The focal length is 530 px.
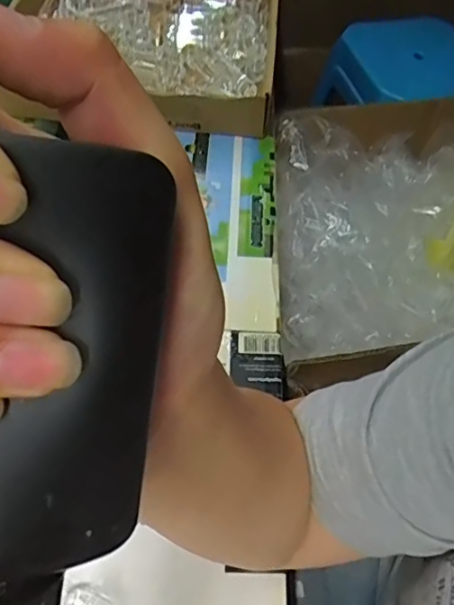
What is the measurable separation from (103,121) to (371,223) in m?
0.658

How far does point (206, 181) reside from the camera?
0.554 meters

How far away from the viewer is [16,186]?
8.9 centimetres

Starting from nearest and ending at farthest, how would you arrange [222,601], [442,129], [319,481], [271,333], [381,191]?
1. [319,481]
2. [222,601]
3. [271,333]
4. [381,191]
5. [442,129]

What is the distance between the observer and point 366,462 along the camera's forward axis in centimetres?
26.7

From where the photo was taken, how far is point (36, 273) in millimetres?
95

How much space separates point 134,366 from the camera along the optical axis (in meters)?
0.114

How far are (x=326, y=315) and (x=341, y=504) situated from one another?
48.7cm

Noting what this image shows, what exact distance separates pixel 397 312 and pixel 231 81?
13.42 inches

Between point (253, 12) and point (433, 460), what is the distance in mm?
653

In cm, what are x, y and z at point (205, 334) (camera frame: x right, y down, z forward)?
(-0.5, 0.8, 13.0)

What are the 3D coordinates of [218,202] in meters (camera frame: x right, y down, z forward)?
(-0.008, -0.103, 0.541)

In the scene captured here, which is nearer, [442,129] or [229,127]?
[229,127]

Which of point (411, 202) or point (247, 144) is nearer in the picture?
point (247, 144)

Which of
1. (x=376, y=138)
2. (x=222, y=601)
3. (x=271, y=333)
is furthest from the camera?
(x=376, y=138)

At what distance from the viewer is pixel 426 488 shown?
9.82 inches

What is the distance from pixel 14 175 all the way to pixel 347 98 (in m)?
1.300

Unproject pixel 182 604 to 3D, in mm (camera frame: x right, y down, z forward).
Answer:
(-28, 194, 351)

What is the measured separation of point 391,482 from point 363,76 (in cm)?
109.1

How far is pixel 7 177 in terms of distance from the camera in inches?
3.45

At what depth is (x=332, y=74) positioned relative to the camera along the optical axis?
1.252 metres

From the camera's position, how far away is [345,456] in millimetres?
275

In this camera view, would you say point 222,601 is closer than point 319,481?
No
